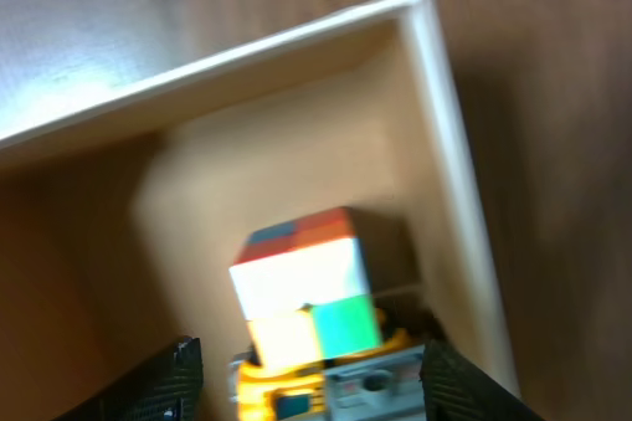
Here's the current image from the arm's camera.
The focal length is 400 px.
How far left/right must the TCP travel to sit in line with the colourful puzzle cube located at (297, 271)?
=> 0.5cm left or so.
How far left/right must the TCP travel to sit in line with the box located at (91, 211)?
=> 11.5cm left or so.
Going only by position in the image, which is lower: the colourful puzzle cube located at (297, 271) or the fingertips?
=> The fingertips are lower in the image.
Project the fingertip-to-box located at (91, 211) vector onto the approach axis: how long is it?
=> 12.0cm more.
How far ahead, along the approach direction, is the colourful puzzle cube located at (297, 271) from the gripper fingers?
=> 7.1cm from the fingertips.
